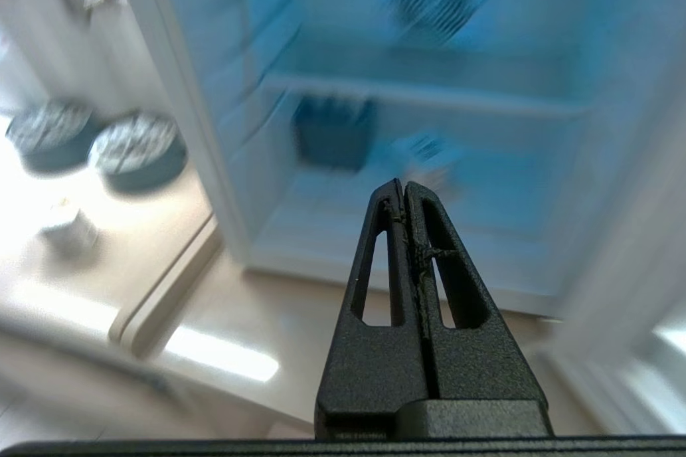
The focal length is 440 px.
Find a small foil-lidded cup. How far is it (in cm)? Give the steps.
Location: (69, 232)
Edge pixels: (49, 210), (86, 251)
Span in the image = √((86 - 49)² + (251 - 210)²) = 55 px
Actual span ≈ 6.5 cm
Distance from the camera = focal length · actual span / span in the image = 440 · 6.5 / 55 = 52.0 cm
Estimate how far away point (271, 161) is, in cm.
48.5
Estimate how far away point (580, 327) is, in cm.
39.0
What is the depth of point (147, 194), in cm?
60.7
